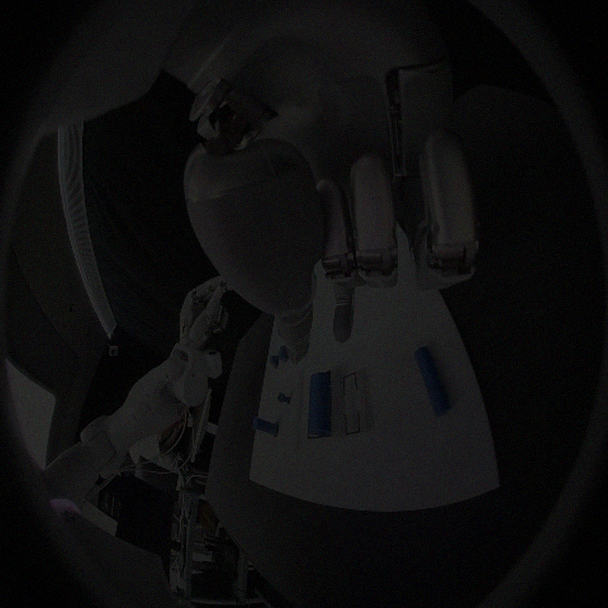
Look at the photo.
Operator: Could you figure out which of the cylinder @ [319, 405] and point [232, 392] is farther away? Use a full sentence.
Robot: Between the cylinder @ [319, 405] and point [232, 392], the object deeper in the scene is point [232, 392].
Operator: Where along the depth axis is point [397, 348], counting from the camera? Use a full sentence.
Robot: Point [397, 348] sits 17.2cm from the camera.
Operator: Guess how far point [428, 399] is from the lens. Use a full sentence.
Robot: Relative to the camera, point [428, 399] sits at a depth of 12.3cm.
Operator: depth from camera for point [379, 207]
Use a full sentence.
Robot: From the viewpoint of this photo, point [379, 207] is 6.0cm away.
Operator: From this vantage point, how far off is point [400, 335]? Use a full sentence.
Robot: The range from the camera to point [400, 335] is 17.5cm.
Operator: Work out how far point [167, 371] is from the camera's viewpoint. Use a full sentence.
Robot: The distance from the camera to point [167, 371] is 27.8cm.
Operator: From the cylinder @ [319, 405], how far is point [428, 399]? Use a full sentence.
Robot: The direct distance between the cylinder @ [319, 405] and point [428, 399] works out to 12.0cm.
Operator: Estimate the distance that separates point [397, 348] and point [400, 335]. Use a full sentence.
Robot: The estimated distance from point [400, 335] to point [397, 348] is 1.4cm.
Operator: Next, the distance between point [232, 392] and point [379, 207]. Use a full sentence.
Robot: The straight-line distance between point [232, 392] and point [379, 207] is 70.8cm.
